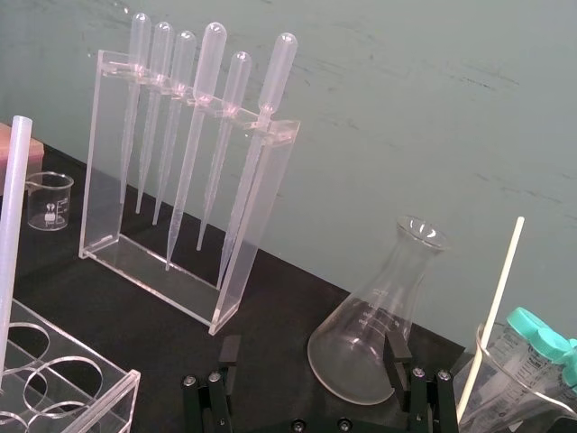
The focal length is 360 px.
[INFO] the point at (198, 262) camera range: 0.391 m
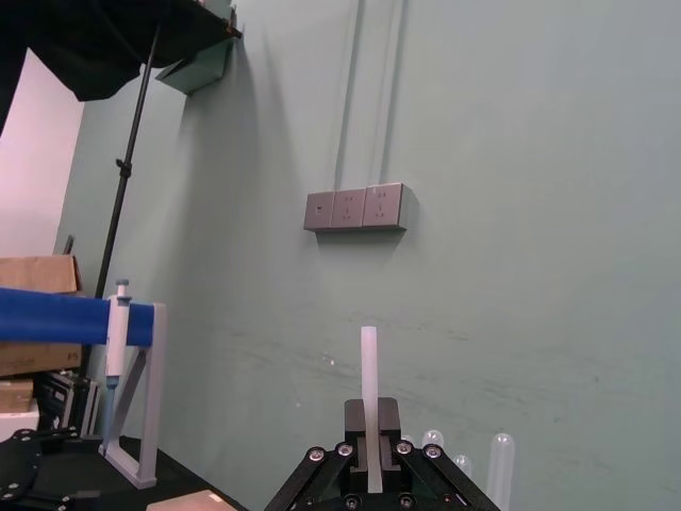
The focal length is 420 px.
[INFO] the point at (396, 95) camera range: 0.923 m
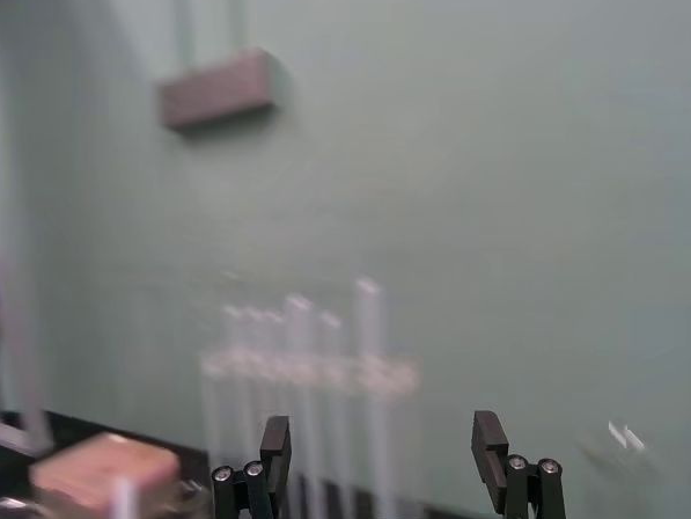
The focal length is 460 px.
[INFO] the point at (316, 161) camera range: 0.762 m
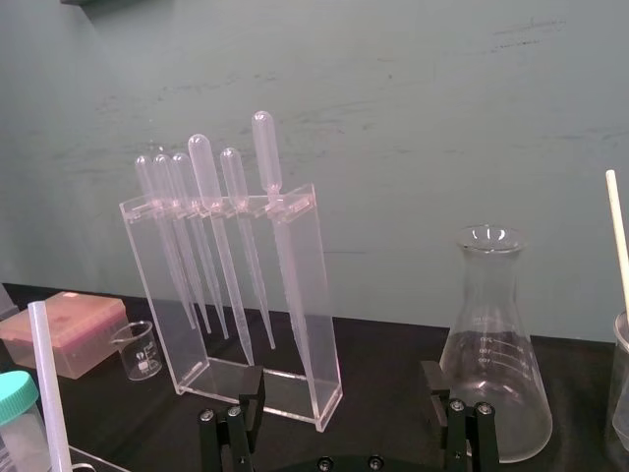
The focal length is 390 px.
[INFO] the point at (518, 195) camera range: 0.573 m
